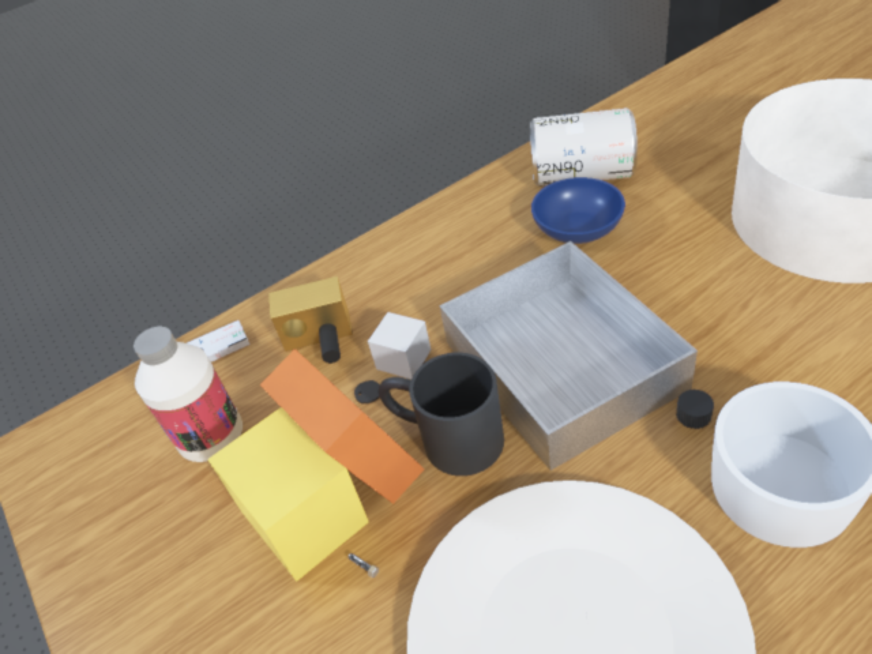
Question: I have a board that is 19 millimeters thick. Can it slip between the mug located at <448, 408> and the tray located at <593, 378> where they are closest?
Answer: no

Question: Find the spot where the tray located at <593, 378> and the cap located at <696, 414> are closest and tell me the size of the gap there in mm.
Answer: 7

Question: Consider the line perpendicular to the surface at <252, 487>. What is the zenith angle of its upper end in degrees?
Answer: 0

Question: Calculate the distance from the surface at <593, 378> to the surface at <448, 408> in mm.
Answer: 128

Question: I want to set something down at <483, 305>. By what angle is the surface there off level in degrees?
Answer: 90

